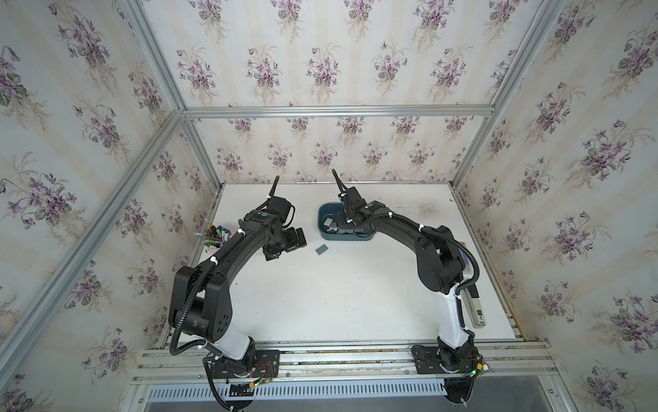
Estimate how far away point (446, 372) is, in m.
0.722
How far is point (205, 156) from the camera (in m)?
1.092
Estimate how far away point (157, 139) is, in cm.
80.5
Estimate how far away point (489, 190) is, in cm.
103.9
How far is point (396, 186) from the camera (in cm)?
123.4
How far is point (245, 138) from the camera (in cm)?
106.9
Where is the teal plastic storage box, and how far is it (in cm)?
(328, 230), 102.8 cm
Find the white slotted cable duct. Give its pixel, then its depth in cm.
(162, 393), 69.4 cm
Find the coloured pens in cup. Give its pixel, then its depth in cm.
(212, 237), 88.7 cm
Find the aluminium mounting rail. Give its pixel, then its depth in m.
(349, 361), 0.754 m
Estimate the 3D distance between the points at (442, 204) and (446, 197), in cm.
6.7
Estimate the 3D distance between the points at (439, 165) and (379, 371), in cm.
89.7
